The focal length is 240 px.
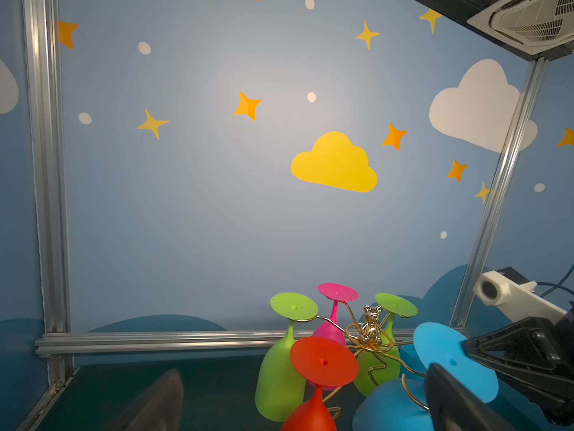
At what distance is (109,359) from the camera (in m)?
0.584

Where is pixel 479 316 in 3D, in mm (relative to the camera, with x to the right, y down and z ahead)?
(673, 328, 777)

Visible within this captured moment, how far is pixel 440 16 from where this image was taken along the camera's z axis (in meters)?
0.644

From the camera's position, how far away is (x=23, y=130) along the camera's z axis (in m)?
0.486

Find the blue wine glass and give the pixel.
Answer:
[447, 358]

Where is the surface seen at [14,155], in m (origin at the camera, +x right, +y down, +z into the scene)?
(-0.476, -0.097, 0.469)

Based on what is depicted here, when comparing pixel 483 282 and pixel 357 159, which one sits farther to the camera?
pixel 357 159

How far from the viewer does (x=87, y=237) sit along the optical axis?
22.34 inches

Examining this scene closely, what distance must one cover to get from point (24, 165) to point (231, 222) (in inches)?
15.09

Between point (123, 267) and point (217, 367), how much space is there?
0.323 metres

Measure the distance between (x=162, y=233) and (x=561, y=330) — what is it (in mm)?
676

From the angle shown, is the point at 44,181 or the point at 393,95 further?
the point at 393,95

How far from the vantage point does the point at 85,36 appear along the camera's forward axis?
51.6 centimetres

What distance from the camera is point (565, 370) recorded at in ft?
0.567

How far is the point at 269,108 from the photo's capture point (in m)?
0.594

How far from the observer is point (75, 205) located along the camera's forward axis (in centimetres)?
55.4

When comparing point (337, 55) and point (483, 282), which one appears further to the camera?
point (337, 55)

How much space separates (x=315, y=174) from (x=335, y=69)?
234 mm

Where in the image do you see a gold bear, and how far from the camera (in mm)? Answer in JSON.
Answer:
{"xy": [371, 323], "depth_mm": 319}
